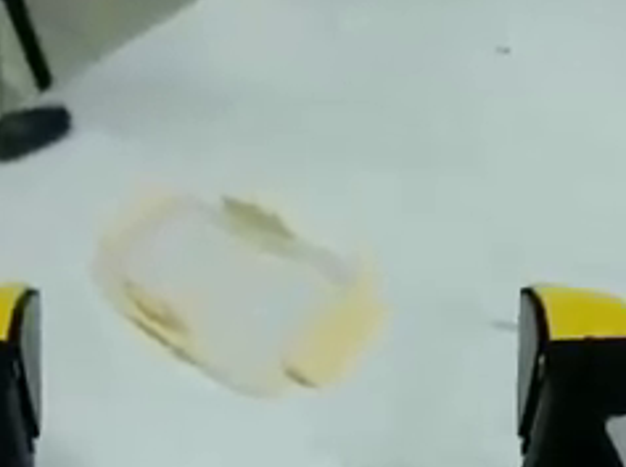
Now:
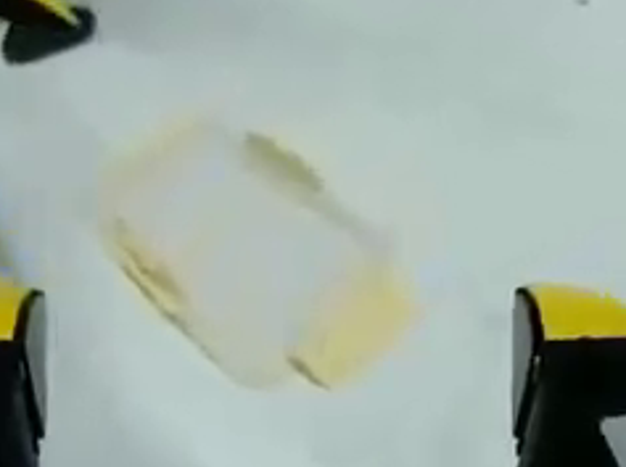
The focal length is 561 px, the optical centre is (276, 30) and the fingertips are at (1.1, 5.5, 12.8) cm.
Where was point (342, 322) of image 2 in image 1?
[327, 338]
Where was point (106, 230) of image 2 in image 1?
[115, 291]
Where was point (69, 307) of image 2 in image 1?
[89, 356]
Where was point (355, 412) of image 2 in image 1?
[347, 405]
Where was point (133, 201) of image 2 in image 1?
[134, 264]
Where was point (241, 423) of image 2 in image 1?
[251, 425]
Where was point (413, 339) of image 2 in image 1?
[389, 341]
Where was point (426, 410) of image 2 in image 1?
[408, 393]
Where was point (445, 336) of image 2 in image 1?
[417, 335]
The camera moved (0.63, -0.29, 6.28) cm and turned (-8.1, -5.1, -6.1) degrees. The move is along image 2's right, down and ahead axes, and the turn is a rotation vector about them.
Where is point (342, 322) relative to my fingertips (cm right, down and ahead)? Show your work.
In image 1: (327, 338)
Lens distortion: too large to triangulate
Depth by eye ≈ 23.9 cm
Right of the camera ≈ 3.1 cm
Down from the camera ≈ 13.9 cm
Offset = (right, down, depth) - fingertips = (3.1, 13.9, 23.9) - (1.1, 5.5, 12.8) = (2.0, 8.4, 11.1) cm
Between the fingers? no
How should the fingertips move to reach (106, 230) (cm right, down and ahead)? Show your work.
In image 1: (115, 291)
Lens distortion: too large to triangulate
Depth by eye ≈ 30.9 cm
Right of the camera ≈ -10.1 cm
Down from the camera ≈ 12.0 cm
Offset = (right, down, depth) - fingertips = (-10.1, 12.0, 30.9) - (1.1, 5.5, 12.8) = (-11.2, 6.5, 18.1) cm
Between the fingers? no
